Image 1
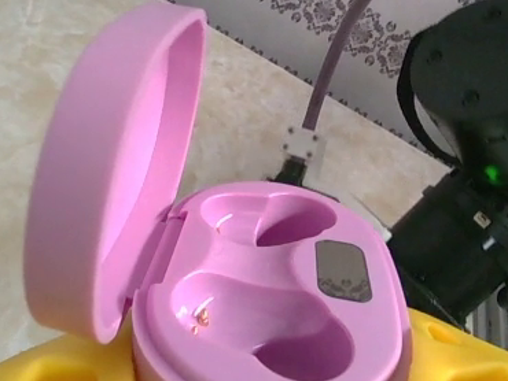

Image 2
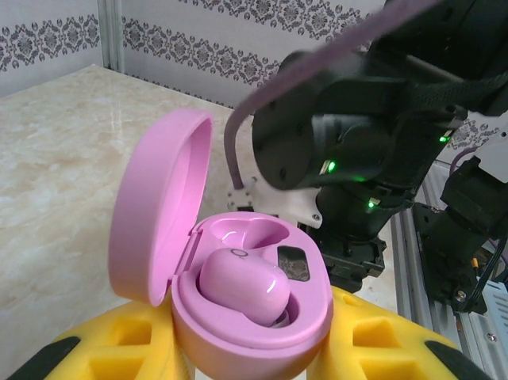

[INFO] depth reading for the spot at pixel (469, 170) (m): 0.376
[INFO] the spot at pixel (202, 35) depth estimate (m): 0.705
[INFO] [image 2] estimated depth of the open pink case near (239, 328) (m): 0.063
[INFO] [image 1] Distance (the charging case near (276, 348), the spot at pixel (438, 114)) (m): 0.148
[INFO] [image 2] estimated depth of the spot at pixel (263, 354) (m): 0.061
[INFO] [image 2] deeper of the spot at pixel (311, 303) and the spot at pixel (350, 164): spot at pixel (350, 164)
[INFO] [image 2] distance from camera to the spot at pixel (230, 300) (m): 0.067
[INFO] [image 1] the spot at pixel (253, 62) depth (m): 0.690
